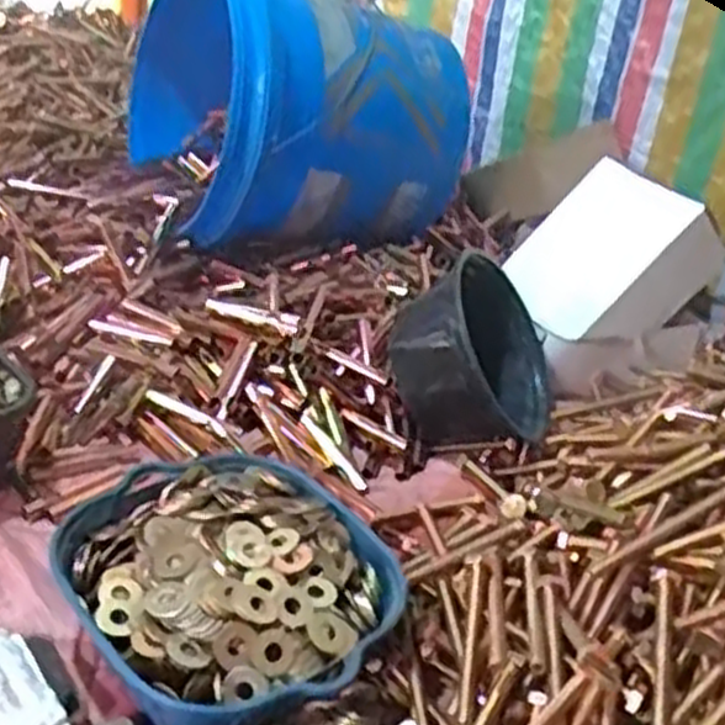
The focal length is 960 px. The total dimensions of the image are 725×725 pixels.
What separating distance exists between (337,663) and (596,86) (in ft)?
2.724

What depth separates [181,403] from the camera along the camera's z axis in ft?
2.561

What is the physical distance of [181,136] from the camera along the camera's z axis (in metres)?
1.044

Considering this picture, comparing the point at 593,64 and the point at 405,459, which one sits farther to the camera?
the point at 593,64

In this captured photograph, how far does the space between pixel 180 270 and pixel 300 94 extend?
0.628 feet

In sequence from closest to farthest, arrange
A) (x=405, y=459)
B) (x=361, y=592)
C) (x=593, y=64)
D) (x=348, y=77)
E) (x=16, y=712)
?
(x=16, y=712), (x=361, y=592), (x=405, y=459), (x=348, y=77), (x=593, y=64)

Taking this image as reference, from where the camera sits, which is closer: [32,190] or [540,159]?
[32,190]

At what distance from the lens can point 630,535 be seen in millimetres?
586

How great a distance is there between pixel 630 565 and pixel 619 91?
2.277 feet

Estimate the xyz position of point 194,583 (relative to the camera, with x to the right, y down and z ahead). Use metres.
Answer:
(-0.095, 0.125, 0.536)

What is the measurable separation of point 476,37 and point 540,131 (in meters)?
0.158

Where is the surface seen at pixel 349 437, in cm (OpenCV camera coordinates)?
(-1.1, 6.2, 79.7)

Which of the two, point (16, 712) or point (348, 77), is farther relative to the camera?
point (348, 77)

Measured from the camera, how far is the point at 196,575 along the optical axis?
1.782 ft

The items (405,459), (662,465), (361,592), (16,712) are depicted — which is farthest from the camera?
(405,459)

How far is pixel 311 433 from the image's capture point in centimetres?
79.8

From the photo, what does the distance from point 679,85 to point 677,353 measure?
31.7cm

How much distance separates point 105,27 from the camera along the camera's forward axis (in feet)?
4.183

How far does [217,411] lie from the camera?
771mm

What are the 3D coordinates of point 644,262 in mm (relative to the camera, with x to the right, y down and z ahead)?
(251, -89, 874)

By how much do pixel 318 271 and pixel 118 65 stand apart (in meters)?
0.499

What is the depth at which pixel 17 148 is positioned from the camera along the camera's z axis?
40.93 inches

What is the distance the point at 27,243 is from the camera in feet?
2.965
